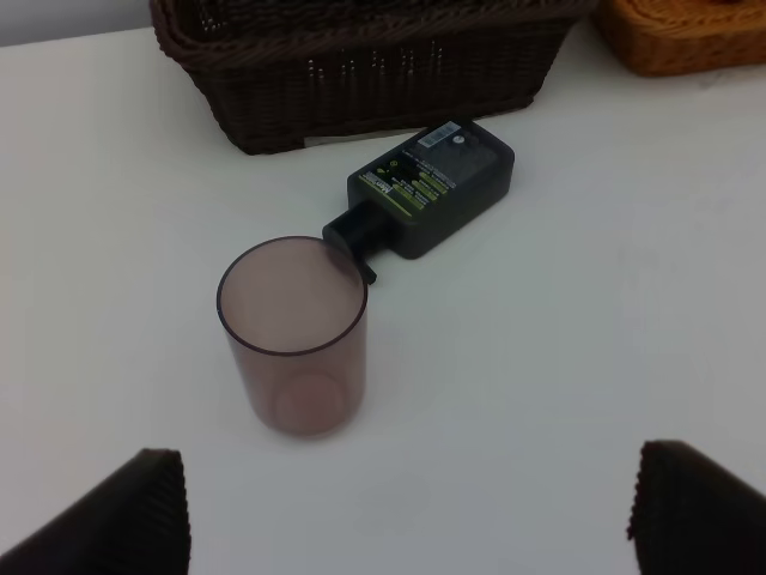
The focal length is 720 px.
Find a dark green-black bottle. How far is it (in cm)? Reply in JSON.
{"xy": [425, 187], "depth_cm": 45.7}
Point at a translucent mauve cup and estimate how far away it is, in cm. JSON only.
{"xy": [293, 337], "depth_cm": 39.2}
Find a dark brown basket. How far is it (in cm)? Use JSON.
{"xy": [360, 84], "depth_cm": 49.6}
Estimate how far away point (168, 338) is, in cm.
43.5
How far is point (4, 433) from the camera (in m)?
0.395
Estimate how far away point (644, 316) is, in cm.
44.7
